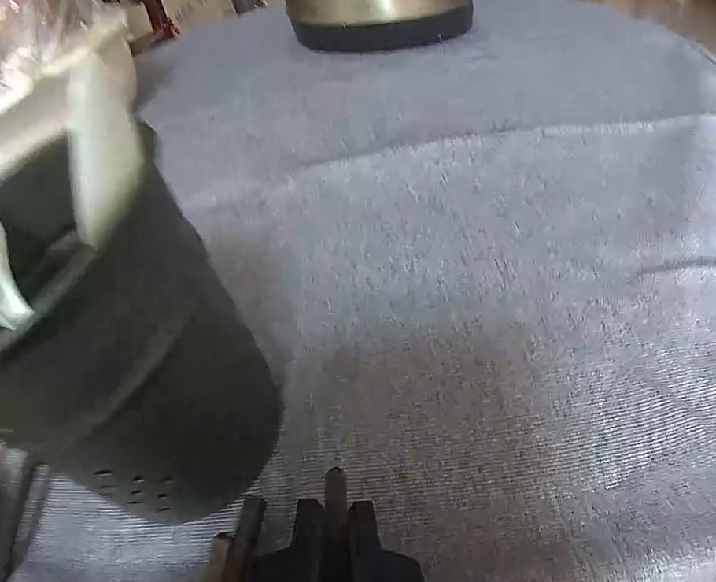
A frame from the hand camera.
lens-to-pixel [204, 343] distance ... 10.9 centimetres
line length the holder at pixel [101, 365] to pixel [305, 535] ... 5.8 centimetres
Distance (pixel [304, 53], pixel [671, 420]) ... 36.8 centimetres
